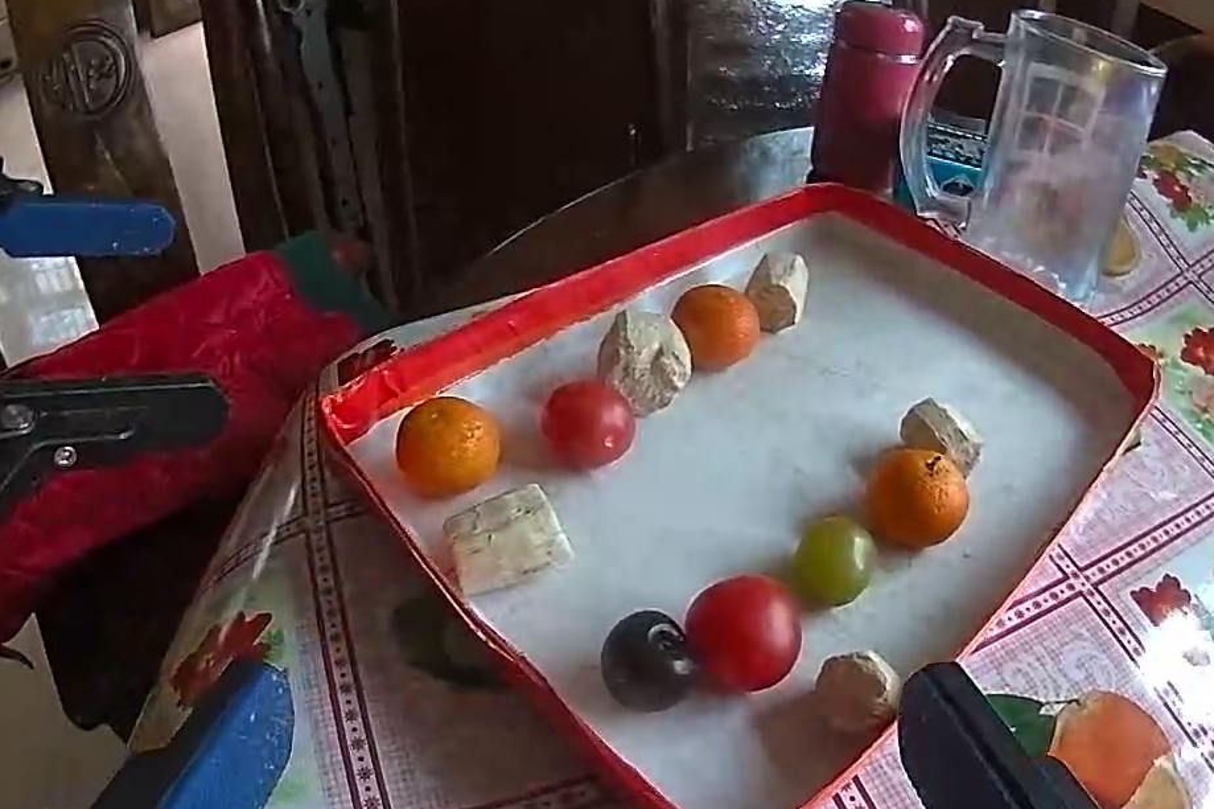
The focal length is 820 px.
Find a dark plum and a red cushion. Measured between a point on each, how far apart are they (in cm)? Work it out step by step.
Dark plum: at (647, 660), depth: about 20.9 cm
Red cushion: at (185, 329), depth: about 67.5 cm
Difference across the image: about 41.7 cm
Depth difference = 67.5 - 20.9 = 46.6 cm
Total distance = sqrt(difference across the image^2 + depth difference^2) = sqrt(41.7^2 + 46.6^2) = 62.5 cm
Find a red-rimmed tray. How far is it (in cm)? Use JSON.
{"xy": [1131, 377], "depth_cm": 31.3}
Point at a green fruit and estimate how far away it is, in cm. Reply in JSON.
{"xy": [834, 559], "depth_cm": 23.8}
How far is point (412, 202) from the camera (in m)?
1.317
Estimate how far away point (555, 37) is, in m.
1.137
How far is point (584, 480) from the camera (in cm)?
28.8
